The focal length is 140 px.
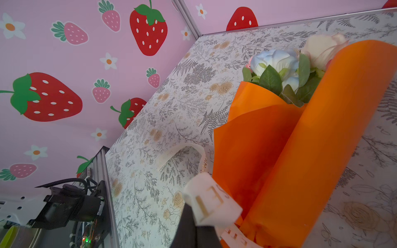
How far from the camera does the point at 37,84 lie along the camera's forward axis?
1.601 feet

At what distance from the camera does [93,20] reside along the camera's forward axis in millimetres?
522

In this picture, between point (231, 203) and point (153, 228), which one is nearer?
point (231, 203)

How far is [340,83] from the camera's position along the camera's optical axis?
153 millimetres

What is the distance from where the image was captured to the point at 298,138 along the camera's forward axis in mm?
161

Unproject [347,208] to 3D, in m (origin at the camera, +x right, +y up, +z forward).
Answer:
(0.188, -0.102, 0.172)

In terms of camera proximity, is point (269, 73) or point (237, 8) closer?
point (269, 73)

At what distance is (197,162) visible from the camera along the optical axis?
0.331 meters

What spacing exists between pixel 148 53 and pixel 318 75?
25.86 inches

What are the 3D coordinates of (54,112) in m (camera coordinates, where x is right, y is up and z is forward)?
(-0.549, 0.029, 0.540)

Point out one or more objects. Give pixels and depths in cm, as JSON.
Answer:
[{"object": "ribbon", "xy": [211, 201], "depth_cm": 6.6}]

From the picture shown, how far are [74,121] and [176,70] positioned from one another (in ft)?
1.582

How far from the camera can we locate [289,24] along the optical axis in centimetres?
39.8

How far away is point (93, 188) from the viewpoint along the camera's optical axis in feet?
1.668

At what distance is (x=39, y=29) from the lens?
0.453 m

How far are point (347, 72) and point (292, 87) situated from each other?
0.090m

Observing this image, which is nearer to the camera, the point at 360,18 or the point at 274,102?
the point at 274,102

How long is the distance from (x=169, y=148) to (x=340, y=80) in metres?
0.372
